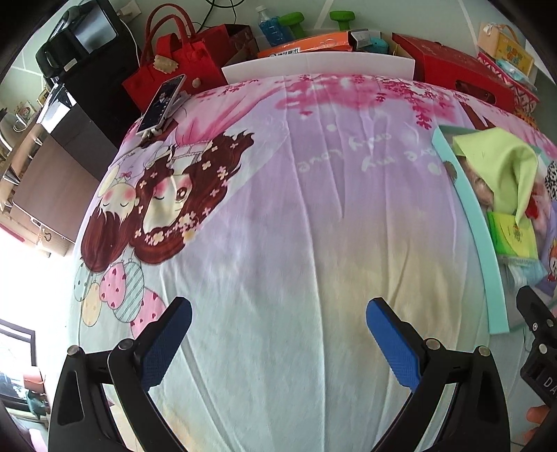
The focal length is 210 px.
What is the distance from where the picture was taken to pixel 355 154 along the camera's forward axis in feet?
0.688

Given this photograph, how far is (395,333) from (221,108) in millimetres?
384

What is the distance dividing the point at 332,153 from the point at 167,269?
0.216 m

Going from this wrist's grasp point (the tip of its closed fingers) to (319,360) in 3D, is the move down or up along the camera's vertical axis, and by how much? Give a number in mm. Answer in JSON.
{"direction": "down", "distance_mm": 56}

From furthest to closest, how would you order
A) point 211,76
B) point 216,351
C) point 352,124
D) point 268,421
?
point 211,76 → point 352,124 → point 216,351 → point 268,421

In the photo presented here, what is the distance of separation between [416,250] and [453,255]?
0.040 m

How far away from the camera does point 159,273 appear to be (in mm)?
201

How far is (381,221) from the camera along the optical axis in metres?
0.173

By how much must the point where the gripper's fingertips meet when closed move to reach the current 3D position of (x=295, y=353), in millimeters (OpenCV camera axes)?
(14, 52, 15)

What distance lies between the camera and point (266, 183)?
21.5cm

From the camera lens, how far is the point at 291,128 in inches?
9.67

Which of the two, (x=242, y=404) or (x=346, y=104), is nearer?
(x=242, y=404)

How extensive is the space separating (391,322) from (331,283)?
0.081 m

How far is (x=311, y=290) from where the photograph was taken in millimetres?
163

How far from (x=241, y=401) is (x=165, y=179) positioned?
0.912 feet

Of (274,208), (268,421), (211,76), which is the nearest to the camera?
(268,421)

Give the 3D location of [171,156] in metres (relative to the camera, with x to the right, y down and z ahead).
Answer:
(-0.160, -0.125, 0.279)

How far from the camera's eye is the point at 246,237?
0.637 ft

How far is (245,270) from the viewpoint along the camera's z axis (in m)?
0.182

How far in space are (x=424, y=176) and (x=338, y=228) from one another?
118 mm

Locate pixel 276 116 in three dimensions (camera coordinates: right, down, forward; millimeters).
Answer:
(-1, -171, 263)

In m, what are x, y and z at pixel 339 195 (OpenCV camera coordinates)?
(0.058, -0.042, 0.192)

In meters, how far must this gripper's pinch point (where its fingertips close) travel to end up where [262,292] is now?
0.043

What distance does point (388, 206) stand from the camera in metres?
0.177

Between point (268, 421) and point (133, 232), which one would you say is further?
point (133, 232)

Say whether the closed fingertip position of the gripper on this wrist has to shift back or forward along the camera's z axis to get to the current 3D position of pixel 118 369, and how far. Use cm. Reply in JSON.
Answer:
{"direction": "back", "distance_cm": 8.2}

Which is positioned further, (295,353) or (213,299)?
(213,299)
